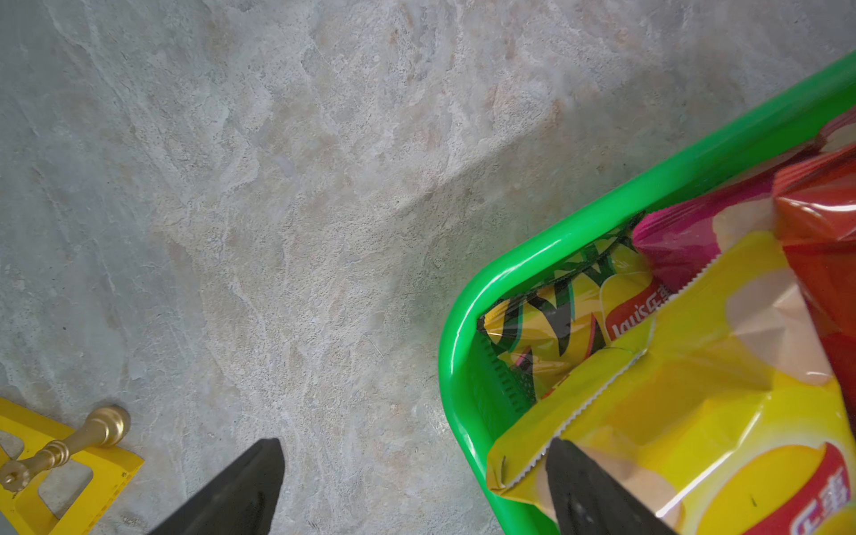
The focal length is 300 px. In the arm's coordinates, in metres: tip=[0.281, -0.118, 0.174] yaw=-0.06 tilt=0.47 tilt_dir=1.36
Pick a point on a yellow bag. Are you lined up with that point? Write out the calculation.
Yellow bag: at (702, 409)
Going straight down, the gripper lands at: (404, 339)
Gap right in the image ≈ 0.096 m
Gap up in the image ≈ 0.009 m (measured in the arm's xy plane; from this camera angle, the point appears below the landing spot)
Image right, in the arm's axes = (cos(yaw), sin(yaw)) = (cos(-0.06), sin(-0.06)) = (0.998, -0.060)
Image up, in the arm's axes = (-sin(yaw), cos(yaw)) = (0.060, 0.998)
Move = gap right × image right + gap up × image up = 0.096 × (0.998, -0.060) + 0.009 × (0.060, 0.998) = (0.096, 0.003) m
Goal = tip + move = (0.281, -0.118) + (0.096, 0.003) = (0.377, -0.115) m
Distance to move = √(0.096² + 0.003²) = 0.096 m
Lined up (within 0.02 m)? 0.096 ≥ 0.02, so no
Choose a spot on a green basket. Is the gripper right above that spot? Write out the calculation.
Green basket: at (702, 168)
Going straight down, the gripper lands at: (404, 339)
Gap right in the image ≈ 0.156 m
Gap up in the image ≈ 0.104 m
Image right, in the arm's axes = (cos(yaw), sin(yaw)) = (cos(-0.06), sin(-0.06)) = (0.998, -0.060)
Image up, in the arm's axes = (-sin(yaw), cos(yaw)) = (0.060, 0.998)
Move = gap right × image right + gap up × image up = 0.156 × (0.998, -0.060) + 0.104 × (0.060, 0.998) = (0.162, 0.094) m
Goal = tip + move = (0.281, -0.118) + (0.162, 0.094) = (0.443, -0.024) m
Distance to move = √(0.162² + 0.094²) = 0.187 m
Lined up (within 0.02 m)? 0.187 ≥ 0.02, so no
